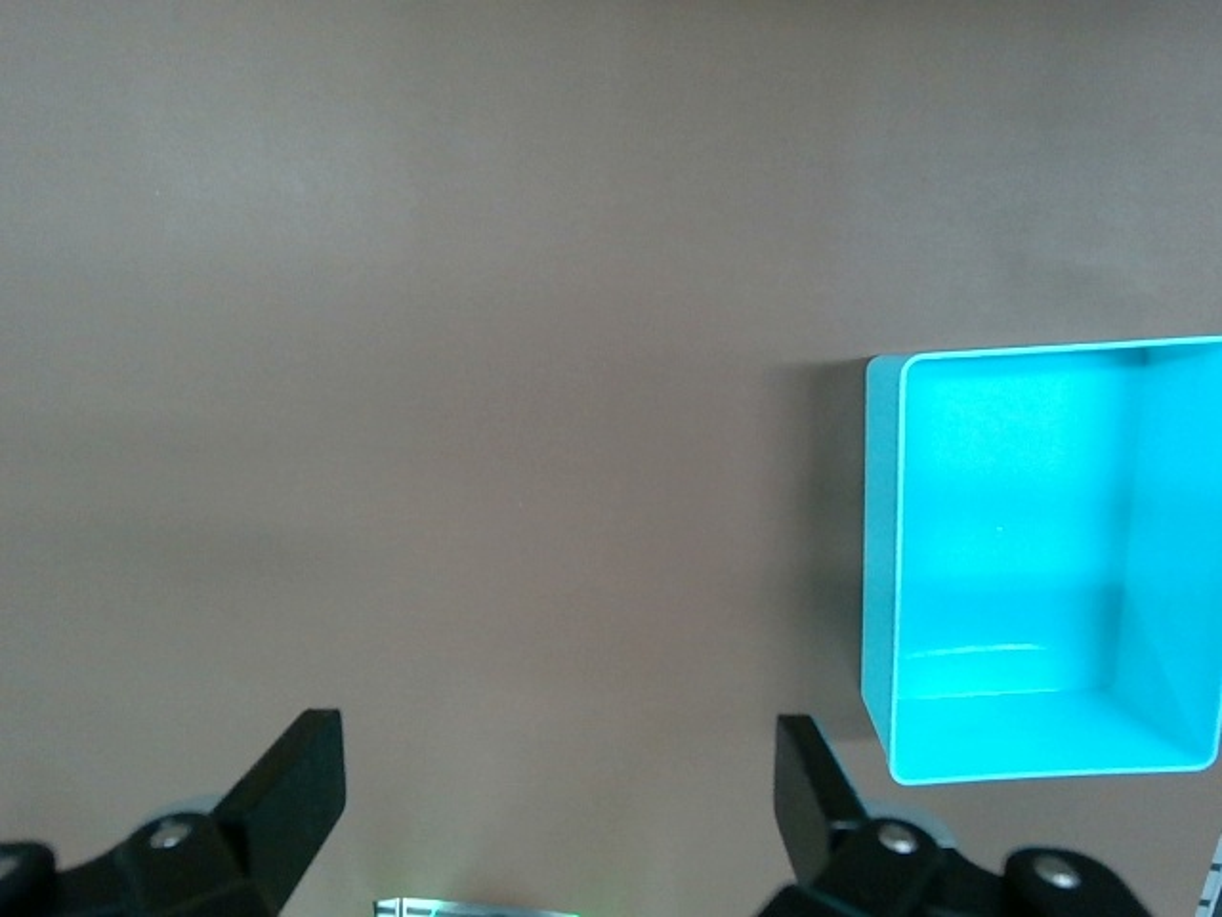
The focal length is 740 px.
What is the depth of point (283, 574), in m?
0.623
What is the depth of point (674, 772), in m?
0.664
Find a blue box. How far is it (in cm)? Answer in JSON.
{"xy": [1041, 619], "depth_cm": 62.7}
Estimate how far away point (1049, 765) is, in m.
0.550
